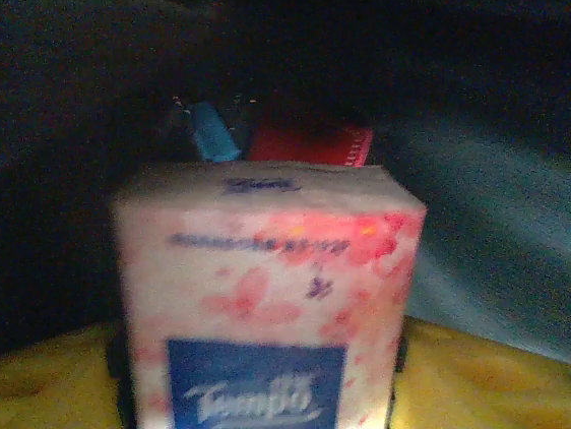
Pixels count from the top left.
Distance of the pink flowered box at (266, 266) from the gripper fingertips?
1.4in.
